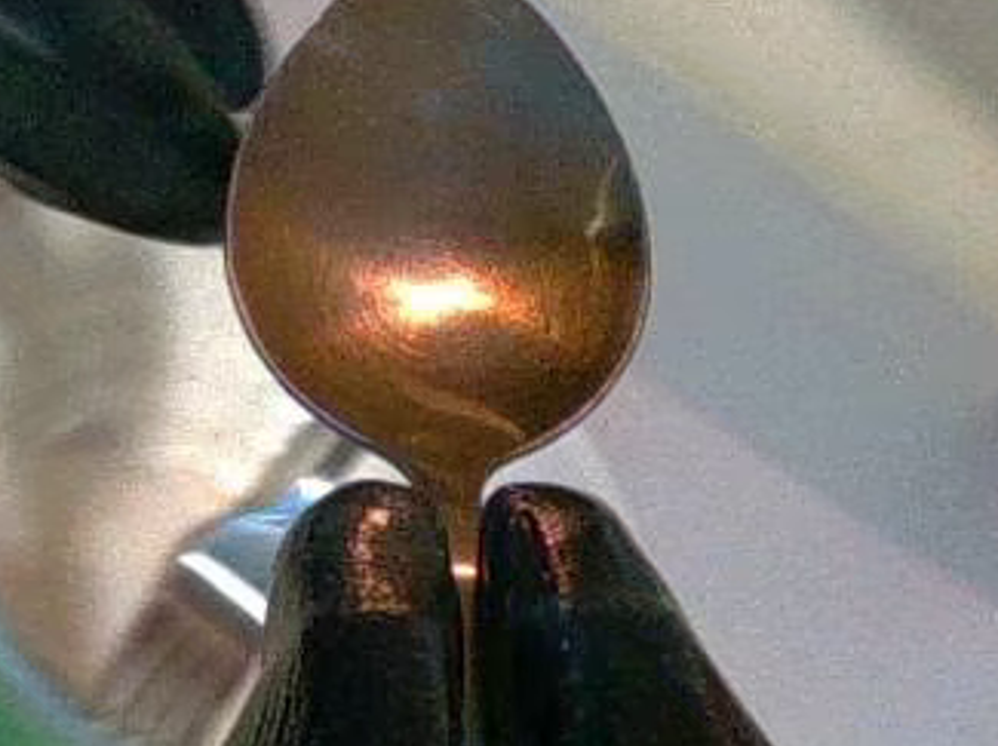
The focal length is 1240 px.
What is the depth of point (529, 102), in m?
0.13
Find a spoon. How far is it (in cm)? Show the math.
Pixel: (440, 219)
Edges: (334, 425), (647, 268)
Apparent size = √((647 − 334)² + (425 − 268)²) = 350 px
True size ≈ 3.6 cm
Distance from the camera = focal length × true size ÷ apparent size = 1240 × 3.6 ÷ 350 = 12.8 cm
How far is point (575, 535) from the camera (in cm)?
8.9
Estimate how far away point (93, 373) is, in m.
0.25
